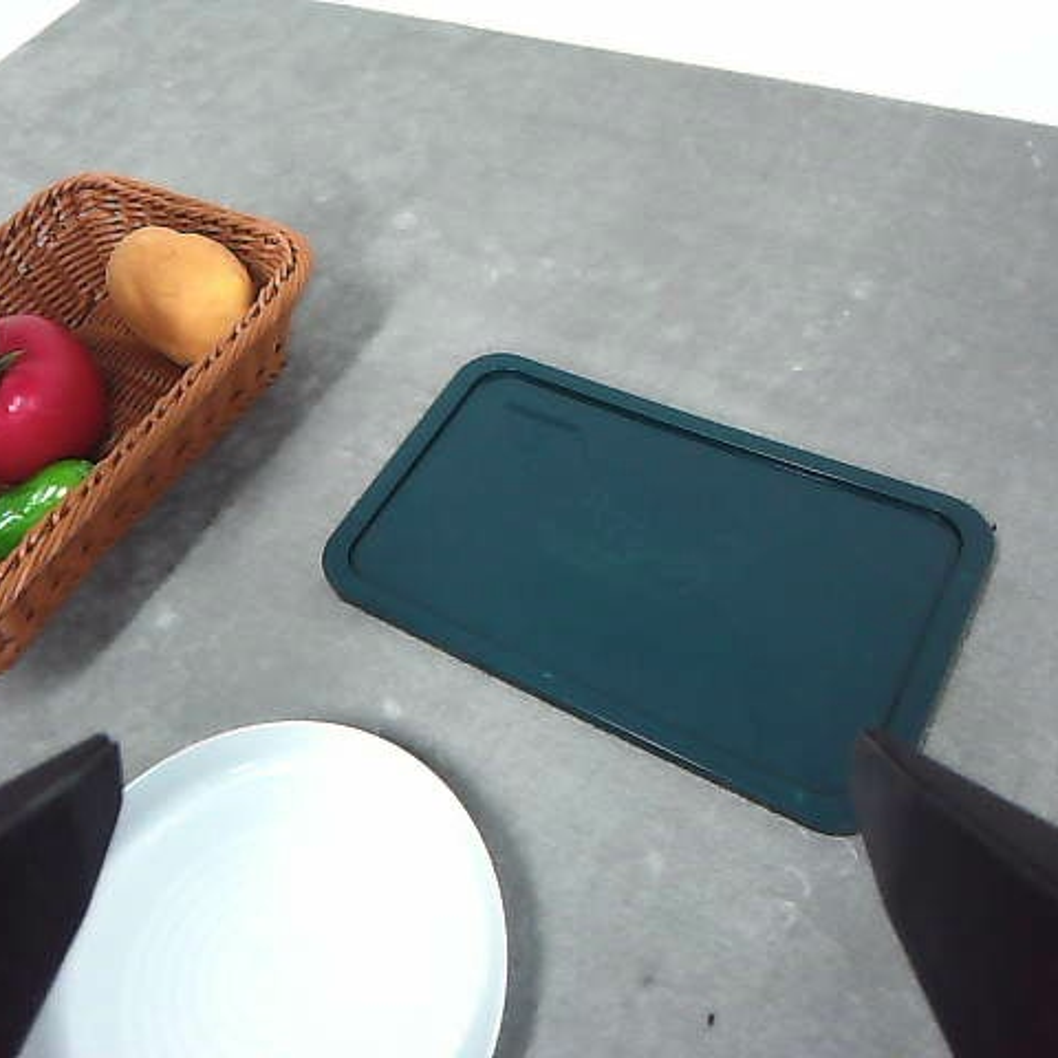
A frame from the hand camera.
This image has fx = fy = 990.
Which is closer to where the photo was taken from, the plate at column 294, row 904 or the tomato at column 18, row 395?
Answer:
The plate is closest.
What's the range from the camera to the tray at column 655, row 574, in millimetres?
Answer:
That's 443 millimetres.
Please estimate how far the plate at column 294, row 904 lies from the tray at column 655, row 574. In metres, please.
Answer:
Roughly 0.203 metres.
